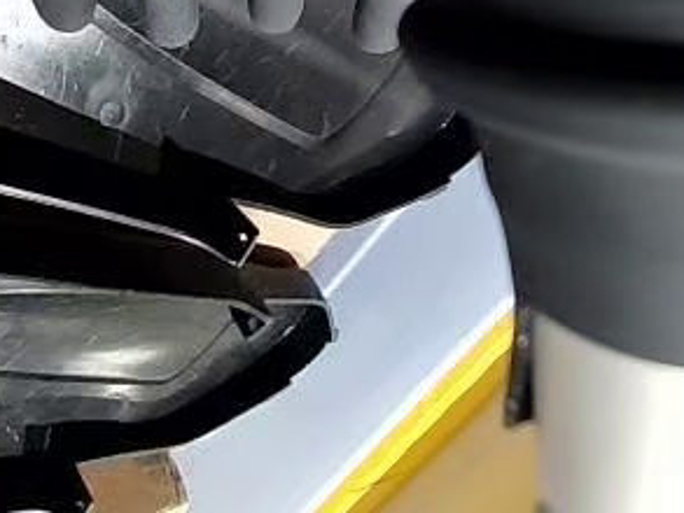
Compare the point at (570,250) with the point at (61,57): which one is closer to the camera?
the point at (570,250)
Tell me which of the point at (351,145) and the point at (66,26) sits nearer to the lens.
the point at (66,26)
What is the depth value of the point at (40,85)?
25.0cm
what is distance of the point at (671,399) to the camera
7.3cm
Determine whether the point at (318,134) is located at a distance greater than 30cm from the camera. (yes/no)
yes
